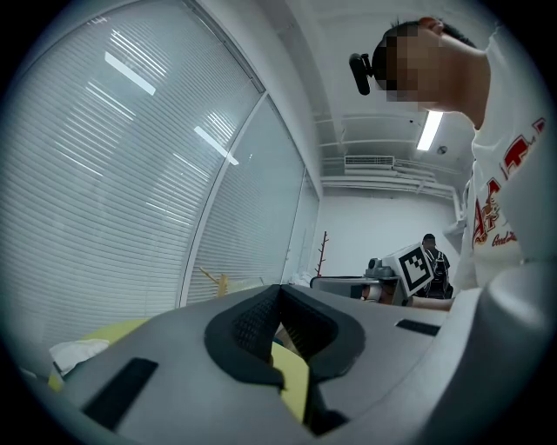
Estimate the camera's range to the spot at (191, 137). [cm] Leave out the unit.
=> 47.7
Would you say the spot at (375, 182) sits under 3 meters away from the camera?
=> Yes.
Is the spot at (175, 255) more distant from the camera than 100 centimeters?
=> No.
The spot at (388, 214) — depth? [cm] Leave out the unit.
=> 212.7
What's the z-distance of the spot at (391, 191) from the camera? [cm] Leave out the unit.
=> 221.2
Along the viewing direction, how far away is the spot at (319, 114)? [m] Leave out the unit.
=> 1.787
